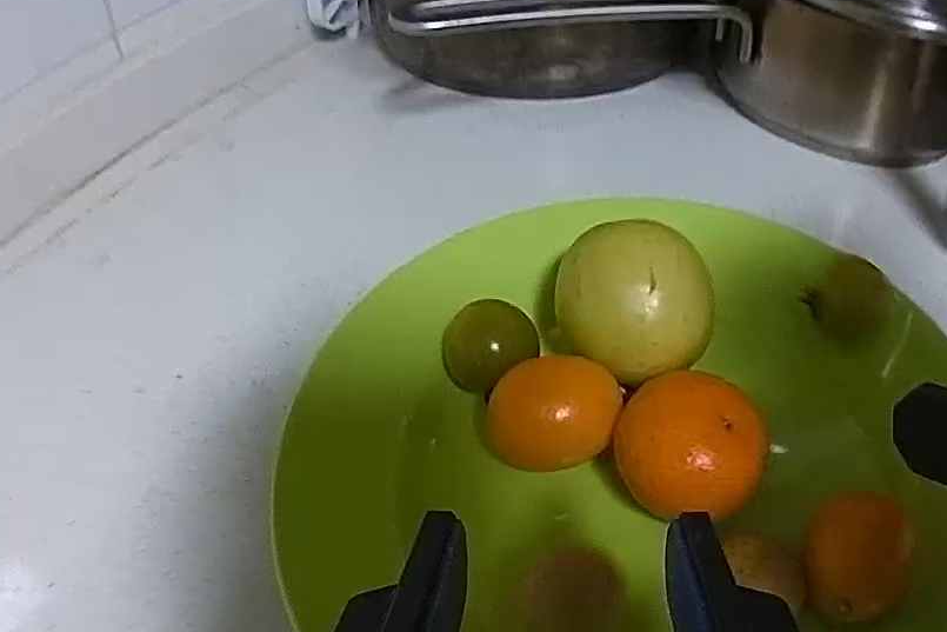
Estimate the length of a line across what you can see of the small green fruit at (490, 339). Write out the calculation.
True span ≈ 2.9 cm
Edges: (447, 373), (523, 313)
Span in pixels = sqrt((523 - 447)^2 + (373 - 313)^2) = 97 px
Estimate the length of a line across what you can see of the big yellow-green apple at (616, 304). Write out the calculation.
True span ≈ 4.7 cm
Edges: (554, 318), (712, 285)
Span in pixels = sqrt((712 - 554)^2 + (318 - 285)^2) = 161 px
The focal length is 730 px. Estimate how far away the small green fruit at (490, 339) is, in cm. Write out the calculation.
Depth = focal length * true span / span in pixels = 730 * 2.9 / 97 = 21.8 cm
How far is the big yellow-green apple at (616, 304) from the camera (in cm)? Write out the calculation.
Depth = focal length * true span / span in pixels = 730 * 4.7 / 161 = 21.3 cm
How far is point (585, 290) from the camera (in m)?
0.204
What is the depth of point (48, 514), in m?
0.193
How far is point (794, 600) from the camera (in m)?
0.163
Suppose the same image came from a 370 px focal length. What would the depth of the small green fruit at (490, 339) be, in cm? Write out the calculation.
Depth = focal length * true span / span in pixels = 370 * 2.9 / 97 = 11.1 cm
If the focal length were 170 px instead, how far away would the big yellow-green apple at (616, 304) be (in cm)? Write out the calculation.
Depth = focal length * true span / span in pixels = 170 * 4.7 / 161 = 5.0 cm
